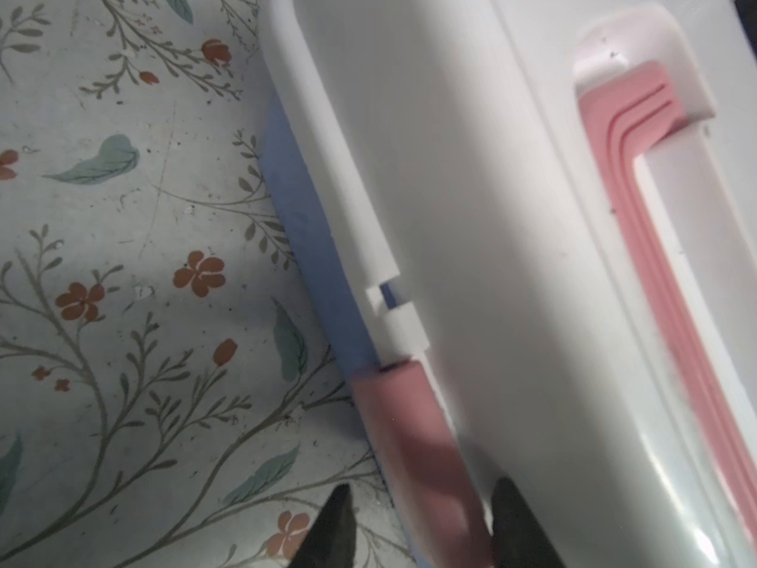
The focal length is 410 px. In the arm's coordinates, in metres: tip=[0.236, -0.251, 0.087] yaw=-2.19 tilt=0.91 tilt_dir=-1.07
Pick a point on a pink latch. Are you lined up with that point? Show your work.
Pink latch: pixel (407, 432)
Going straight down, the gripper lands at: (419, 508)
Gap right in the image ≈ -0.004 m
Gap up in the image ≈ 0.016 m
Image right, in the arm's axes = (cos(yaw), sin(yaw)) = (cos(-2.19), sin(-2.19)) = (-0.580, -0.814)
Image up, in the arm's axes = (-sin(yaw), cos(yaw)) = (0.814, -0.580)
Move = gap right × image right + gap up × image up = -0.004 × (-0.580, -0.814) + 0.016 × (0.814, -0.580) = (0.015, -0.006) m
Goal = tip + move = (0.236, -0.251) + (0.015, -0.006) = (0.251, -0.257) m
Length of the move = √(0.015² + (-0.006)²) = 0.016 m
Lined up (within 0.02 m)? 0.016 < 0.02, so yes
